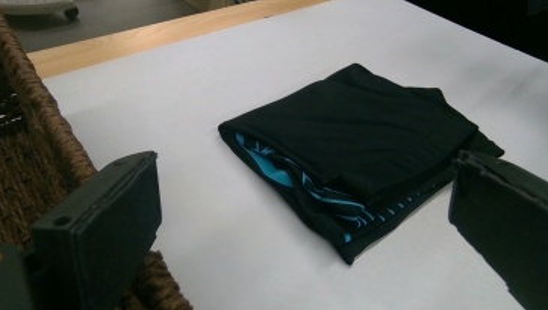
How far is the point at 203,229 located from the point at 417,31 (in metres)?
0.47

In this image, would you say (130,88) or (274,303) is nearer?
(274,303)

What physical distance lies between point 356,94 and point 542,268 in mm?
276

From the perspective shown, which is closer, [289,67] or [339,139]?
[339,139]

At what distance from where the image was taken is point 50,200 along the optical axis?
0.23 m

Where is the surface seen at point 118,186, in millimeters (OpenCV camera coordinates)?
(-35, 7, 73)

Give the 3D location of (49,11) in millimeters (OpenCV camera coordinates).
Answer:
(-1046, -669, 1481)

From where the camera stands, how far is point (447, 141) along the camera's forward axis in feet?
0.92

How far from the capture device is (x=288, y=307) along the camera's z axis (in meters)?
0.20

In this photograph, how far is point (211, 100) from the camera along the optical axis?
0.33 m

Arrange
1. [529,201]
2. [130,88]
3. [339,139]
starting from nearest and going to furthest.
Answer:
1. [529,201]
2. [339,139]
3. [130,88]

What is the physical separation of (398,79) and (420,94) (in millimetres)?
84

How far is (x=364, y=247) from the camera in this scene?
0.24m

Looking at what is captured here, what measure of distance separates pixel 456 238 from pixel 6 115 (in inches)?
14.40

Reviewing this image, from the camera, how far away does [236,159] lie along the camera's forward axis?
28.2 centimetres

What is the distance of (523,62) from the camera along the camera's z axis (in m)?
0.48

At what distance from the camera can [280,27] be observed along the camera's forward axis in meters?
0.46

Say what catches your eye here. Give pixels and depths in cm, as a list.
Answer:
- basket (24,174): 23.6 cm
